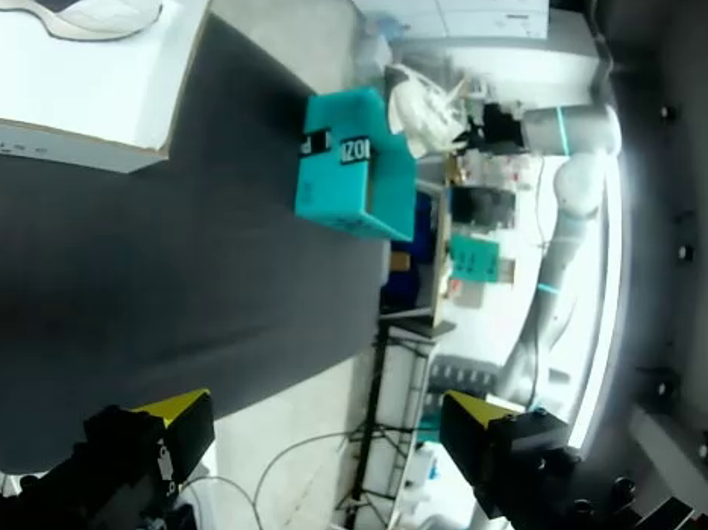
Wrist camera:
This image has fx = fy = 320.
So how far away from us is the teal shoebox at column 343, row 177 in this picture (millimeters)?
approx. 614 mm
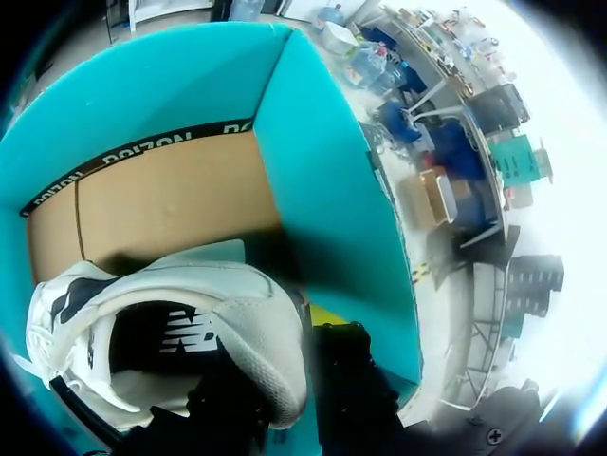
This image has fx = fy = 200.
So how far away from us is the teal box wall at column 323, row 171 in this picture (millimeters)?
approx. 128 mm
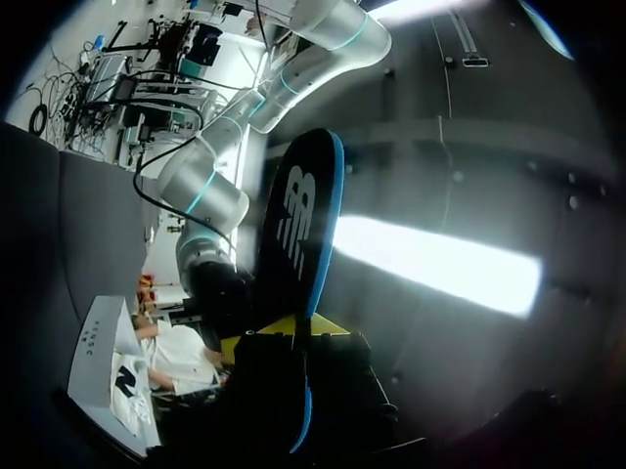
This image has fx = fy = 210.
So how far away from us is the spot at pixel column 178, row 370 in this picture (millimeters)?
approx. 904 mm
